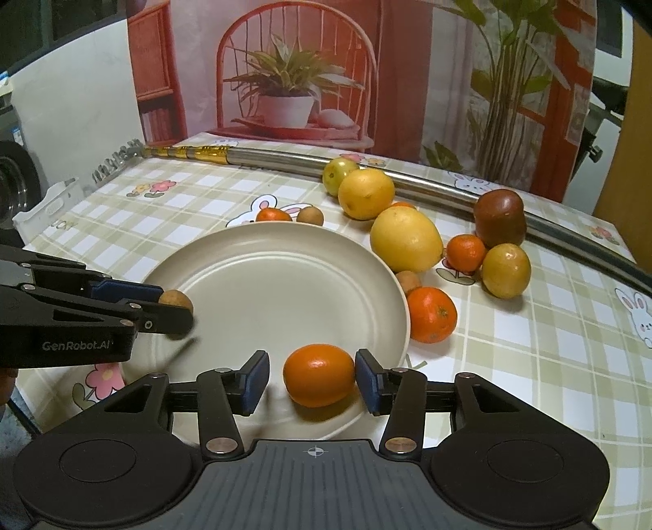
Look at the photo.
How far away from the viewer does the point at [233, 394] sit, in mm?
around 94mm
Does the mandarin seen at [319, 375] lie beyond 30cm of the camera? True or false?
false
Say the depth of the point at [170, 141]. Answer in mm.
around 789mm
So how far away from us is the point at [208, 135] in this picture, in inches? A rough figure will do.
around 24in
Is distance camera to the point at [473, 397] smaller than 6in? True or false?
true
